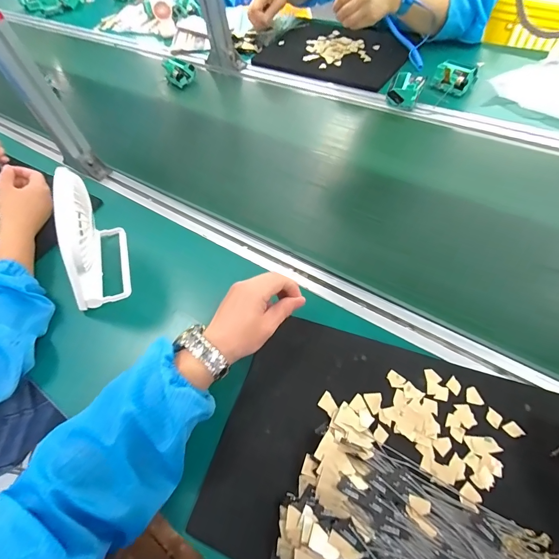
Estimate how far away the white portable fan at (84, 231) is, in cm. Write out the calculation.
Endpoints: (64, 166), (99, 307)
True size ~ 19.5 cm
Size in pixels = sqrt((99 - 64)**2 + (307 - 166)**2) = 145 px
Focal length ~ 340 px
Depth = focal length * true size / size in pixels = 340 * 19.5 / 145 = 45.7 cm
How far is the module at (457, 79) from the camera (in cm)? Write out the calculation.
Endpoints: (435, 71), (474, 82)
True size ~ 8.2 cm
Size in pixels = sqrt((474 - 435)**2 + (82 - 71)**2) = 41 px
Depth = focal length * true size / size in pixels = 340 * 8.2 / 41 = 68.0 cm
